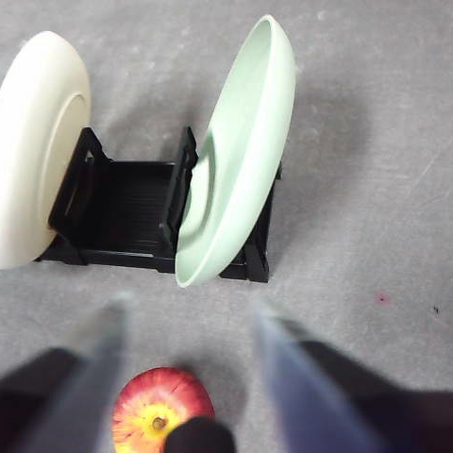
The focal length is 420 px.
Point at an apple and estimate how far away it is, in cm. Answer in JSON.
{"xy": [153, 407], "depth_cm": 28.8}
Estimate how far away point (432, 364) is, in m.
0.305
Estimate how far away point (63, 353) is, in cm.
9.3
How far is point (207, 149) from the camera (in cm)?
41.4
